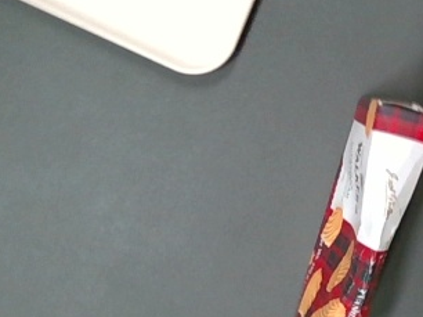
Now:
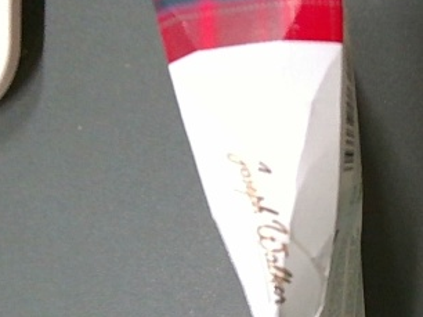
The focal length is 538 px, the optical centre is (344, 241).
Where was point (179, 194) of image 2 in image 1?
[286, 142]
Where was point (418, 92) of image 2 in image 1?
hidden
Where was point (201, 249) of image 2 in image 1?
[288, 172]
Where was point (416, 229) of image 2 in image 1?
hidden
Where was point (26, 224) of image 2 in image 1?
[204, 132]
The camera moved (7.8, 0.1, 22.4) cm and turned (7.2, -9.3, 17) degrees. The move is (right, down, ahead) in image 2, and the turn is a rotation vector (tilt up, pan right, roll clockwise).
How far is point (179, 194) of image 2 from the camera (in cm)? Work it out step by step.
Same point in image 1: (286, 142)
Lens distortion: small
Without the rotation = (286, 142) rotated by (-7.2, 9.3, -17) degrees = (357, 218)
Disparity in x = 357 − 179 = 178 px
Pixels from centre = 357 − 344 = 13 px
Depth = (focal length × move right − pixels from centre × move ahead) / disparity = (538 × 7.8 − 13 × 22.4) / 178 = (4196.4 − 291.2) / 178 = 3905.2 / 178 = 21.9 cm
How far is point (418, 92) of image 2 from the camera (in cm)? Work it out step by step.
Same point in image 1: hidden, so can't triangulate
Depth by eye ≈ 20.7 cm
